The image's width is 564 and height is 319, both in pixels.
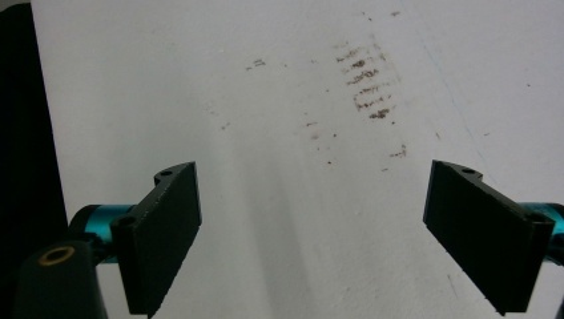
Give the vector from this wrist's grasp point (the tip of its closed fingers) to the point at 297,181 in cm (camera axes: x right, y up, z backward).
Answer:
(0.3, -1.0, -9.8)

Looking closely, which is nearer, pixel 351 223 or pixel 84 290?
pixel 84 290

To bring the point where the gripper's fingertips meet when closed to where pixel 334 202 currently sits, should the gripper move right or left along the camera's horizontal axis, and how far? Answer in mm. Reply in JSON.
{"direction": "right", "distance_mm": 29}

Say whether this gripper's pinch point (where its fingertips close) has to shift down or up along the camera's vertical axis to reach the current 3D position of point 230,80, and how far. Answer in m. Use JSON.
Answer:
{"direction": "up", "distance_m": 0.068}

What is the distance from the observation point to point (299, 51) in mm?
234

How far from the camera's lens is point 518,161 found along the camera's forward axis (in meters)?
0.219

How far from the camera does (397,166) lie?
215mm

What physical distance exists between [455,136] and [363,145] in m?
0.073

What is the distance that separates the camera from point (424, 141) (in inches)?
8.68

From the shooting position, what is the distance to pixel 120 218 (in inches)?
2.64

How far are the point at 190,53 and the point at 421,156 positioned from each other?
0.197 m

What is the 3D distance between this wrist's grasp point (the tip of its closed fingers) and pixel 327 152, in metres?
0.107

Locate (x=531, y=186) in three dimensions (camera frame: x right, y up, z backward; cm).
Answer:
(18.8, -2.1, -21.6)

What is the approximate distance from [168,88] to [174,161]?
0.194 ft

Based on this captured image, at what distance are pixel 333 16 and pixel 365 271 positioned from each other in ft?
0.667

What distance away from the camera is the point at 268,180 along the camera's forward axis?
21.0cm

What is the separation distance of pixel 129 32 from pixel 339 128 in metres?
0.187

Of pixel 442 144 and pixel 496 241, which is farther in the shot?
pixel 442 144

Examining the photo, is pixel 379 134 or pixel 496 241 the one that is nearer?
pixel 496 241

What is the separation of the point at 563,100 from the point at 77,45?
0.393 metres

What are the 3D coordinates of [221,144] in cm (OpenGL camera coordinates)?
(-4.5, 1.1, -21.5)

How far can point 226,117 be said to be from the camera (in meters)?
0.220

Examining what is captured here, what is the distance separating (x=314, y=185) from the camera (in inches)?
8.26

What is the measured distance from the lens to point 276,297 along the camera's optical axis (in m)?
0.192

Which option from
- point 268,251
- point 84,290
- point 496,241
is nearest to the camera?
point 84,290

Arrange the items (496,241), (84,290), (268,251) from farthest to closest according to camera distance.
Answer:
1. (268,251)
2. (496,241)
3. (84,290)

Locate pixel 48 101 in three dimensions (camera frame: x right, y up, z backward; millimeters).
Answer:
(-178, 44, -219)
